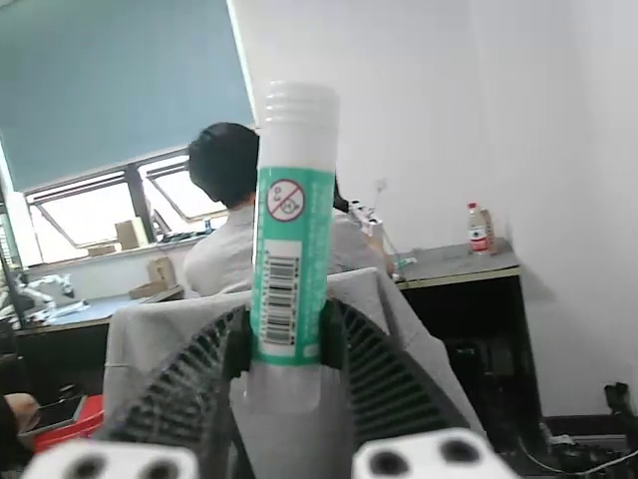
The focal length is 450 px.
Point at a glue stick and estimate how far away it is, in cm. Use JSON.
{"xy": [297, 135], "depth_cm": 12.0}
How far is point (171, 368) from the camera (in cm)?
10.2
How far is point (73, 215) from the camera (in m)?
2.96
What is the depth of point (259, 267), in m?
0.12
